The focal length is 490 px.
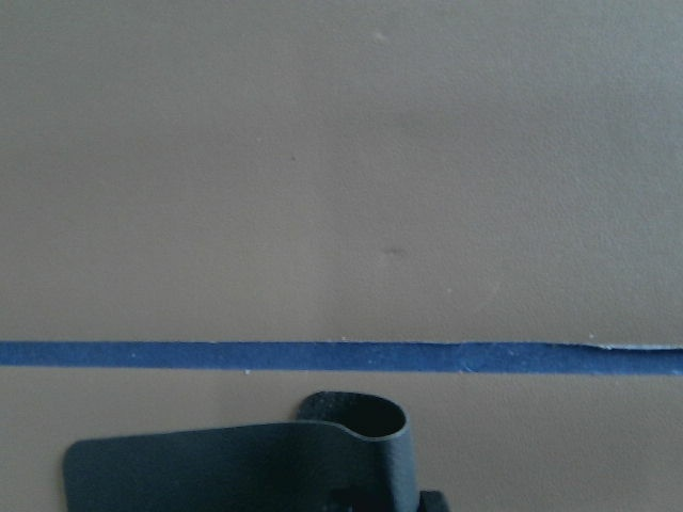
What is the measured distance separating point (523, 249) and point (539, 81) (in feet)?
0.178

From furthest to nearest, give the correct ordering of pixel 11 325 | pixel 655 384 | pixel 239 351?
pixel 11 325 → pixel 239 351 → pixel 655 384

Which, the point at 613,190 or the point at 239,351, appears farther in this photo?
the point at 239,351

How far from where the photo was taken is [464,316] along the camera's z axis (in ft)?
0.534

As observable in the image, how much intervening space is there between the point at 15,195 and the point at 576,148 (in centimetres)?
21.1

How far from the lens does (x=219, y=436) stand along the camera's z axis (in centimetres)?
17.2

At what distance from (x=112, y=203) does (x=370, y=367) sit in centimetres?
11.6

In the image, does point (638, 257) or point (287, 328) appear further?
point (287, 328)

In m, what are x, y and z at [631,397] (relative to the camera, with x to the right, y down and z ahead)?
(0.089, 0.044, 0.152)

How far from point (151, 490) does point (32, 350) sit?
75 mm

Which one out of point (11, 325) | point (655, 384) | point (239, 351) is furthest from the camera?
point (11, 325)

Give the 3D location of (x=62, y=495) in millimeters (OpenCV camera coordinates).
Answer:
(-111, 95, 194)

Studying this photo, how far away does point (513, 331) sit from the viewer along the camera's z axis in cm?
15.9

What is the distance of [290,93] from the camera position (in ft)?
0.576

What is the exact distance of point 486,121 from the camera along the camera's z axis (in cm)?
16.2

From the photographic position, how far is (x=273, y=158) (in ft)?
0.580

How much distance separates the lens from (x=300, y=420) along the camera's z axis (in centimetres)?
17.3

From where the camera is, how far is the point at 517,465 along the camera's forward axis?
0.520ft

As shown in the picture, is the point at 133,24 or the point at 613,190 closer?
the point at 613,190

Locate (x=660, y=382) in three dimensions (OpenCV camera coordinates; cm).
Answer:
(9.7, 3.9, 15.0)

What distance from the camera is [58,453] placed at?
7.63 inches

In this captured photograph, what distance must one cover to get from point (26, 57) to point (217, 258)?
0.384 feet
